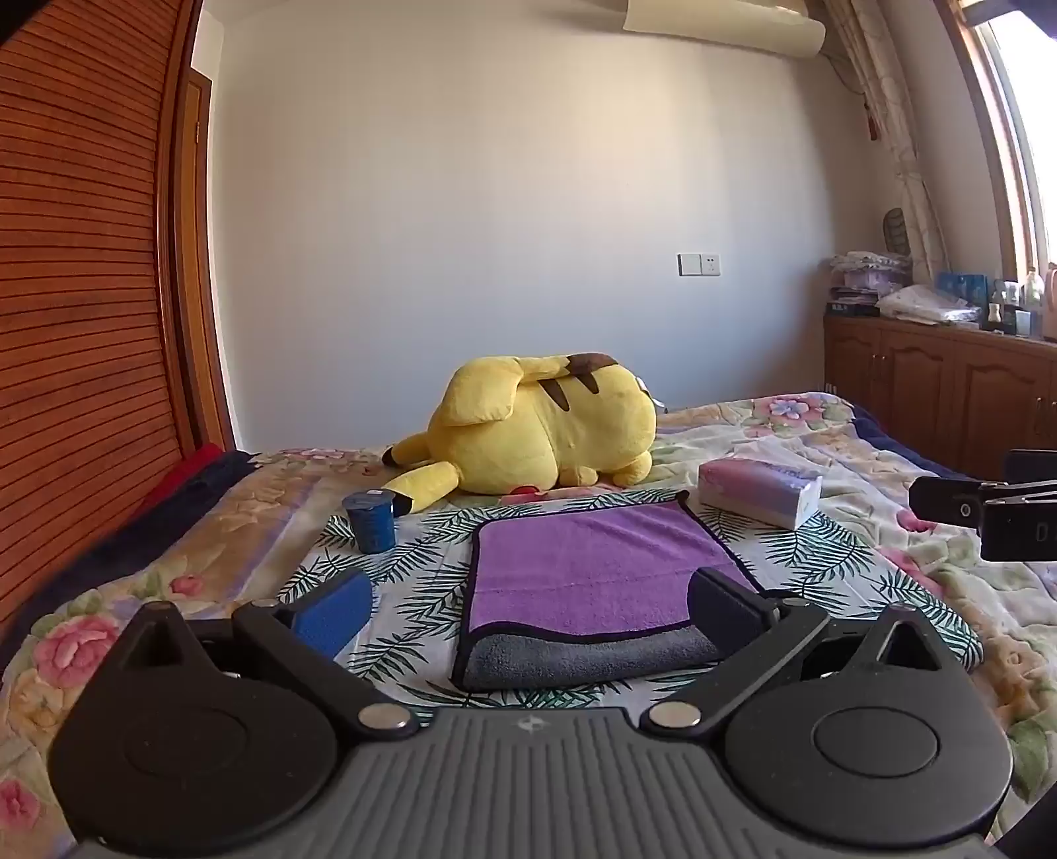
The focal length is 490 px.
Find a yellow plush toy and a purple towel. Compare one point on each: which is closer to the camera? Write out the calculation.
Yellow plush toy: at (563, 419), depth ≈ 80.4 cm
Purple towel: at (570, 598), depth ≈ 46.3 cm
Comparison: 46.3 < 80.4
Answer: purple towel
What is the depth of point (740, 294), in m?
1.750
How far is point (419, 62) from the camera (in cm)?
142.2
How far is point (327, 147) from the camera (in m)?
1.505
